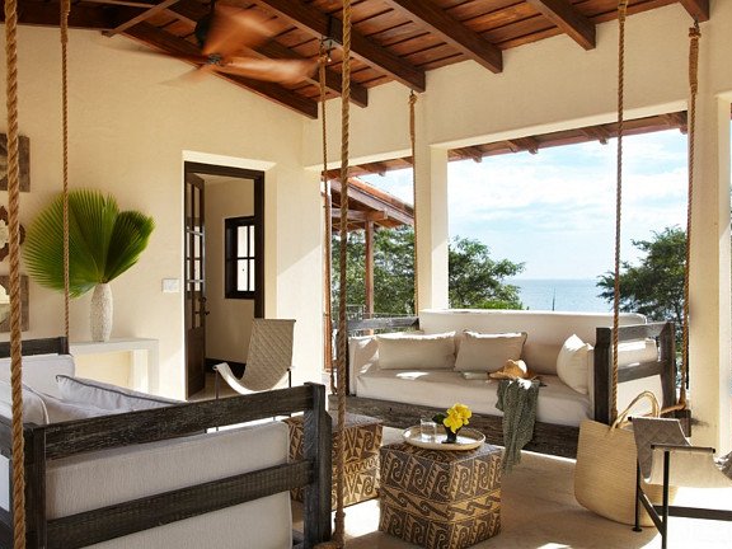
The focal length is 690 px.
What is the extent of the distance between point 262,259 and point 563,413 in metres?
3.86

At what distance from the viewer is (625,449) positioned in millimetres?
3356

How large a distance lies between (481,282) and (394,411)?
9.64m

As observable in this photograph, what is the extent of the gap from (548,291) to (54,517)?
41.8m

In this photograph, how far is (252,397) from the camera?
210 centimetres

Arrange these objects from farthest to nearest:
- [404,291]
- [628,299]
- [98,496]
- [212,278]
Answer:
[404,291] → [628,299] → [212,278] → [98,496]

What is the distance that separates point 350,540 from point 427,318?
2545 millimetres

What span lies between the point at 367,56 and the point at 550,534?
3.84m

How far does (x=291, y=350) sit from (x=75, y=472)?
3.59 m

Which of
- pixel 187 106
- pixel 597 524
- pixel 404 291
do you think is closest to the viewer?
pixel 597 524

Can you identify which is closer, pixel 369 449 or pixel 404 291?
pixel 369 449

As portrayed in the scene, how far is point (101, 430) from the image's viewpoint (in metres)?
1.75

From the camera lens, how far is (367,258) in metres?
9.61

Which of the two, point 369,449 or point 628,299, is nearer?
point 369,449

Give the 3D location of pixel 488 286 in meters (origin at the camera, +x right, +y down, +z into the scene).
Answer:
(2.50, 0.25, 14.06)

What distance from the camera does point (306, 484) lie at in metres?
2.17

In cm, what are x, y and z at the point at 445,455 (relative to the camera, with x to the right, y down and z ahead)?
(36, 83, 313)

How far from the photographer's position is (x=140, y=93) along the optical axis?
5894 millimetres

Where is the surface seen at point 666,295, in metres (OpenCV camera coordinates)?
(5.04, 0.35, 11.60)

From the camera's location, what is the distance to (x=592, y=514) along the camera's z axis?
3508 millimetres

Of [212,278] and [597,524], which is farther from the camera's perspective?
[212,278]

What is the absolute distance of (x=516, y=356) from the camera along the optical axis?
4690 millimetres

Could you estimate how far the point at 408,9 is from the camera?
474 centimetres
